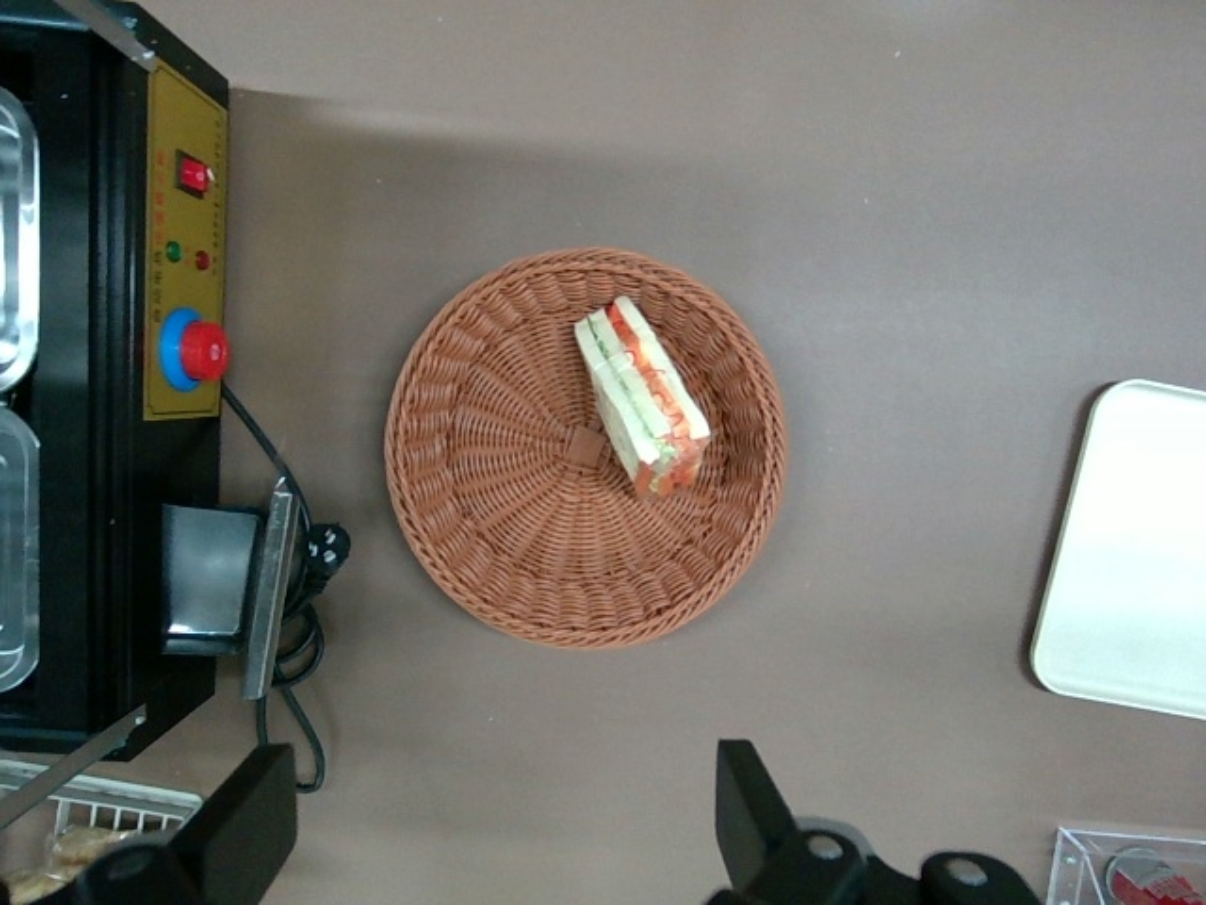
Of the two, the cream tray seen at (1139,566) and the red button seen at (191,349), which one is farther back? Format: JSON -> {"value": "cream tray"}
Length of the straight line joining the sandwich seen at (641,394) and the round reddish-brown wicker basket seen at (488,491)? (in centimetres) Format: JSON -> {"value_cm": 15.5}
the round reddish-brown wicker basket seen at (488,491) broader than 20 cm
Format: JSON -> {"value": true}
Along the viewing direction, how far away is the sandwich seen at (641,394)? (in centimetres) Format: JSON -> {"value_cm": 49.0}
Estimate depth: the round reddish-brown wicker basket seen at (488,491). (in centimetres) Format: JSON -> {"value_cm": 56.9}
